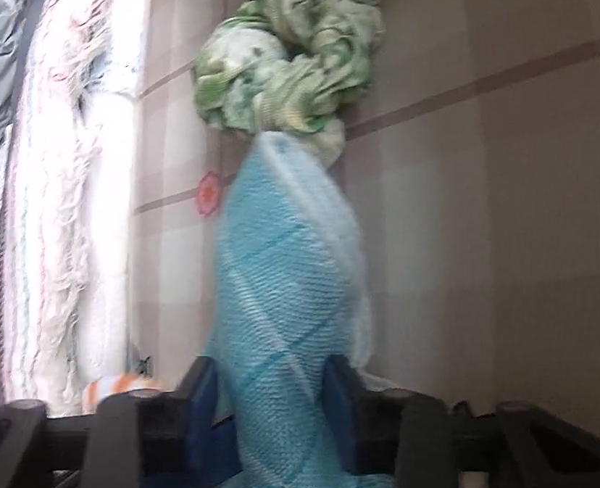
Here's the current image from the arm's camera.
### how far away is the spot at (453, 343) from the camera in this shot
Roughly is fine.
~14 cm

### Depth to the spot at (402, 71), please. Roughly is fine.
~17 cm

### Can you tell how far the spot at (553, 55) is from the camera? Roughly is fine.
~13 cm

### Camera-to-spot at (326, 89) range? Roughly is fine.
~15 cm

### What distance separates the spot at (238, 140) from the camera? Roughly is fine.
~24 cm

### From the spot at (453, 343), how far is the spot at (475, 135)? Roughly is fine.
~6 cm

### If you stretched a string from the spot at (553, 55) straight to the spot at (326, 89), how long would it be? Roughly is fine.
~7 cm

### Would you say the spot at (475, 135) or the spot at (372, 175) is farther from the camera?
the spot at (372, 175)

